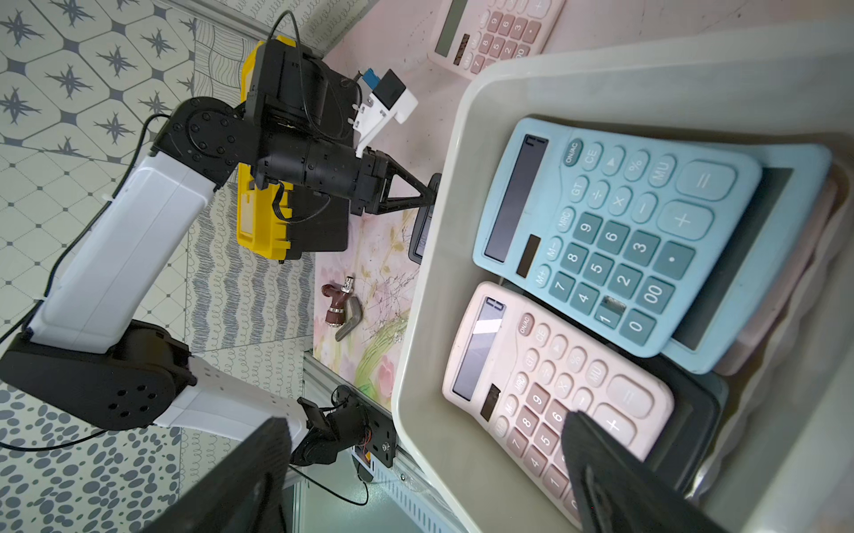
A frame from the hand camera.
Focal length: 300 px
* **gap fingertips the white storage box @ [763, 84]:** 0.185 m.
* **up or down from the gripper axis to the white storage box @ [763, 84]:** Up.
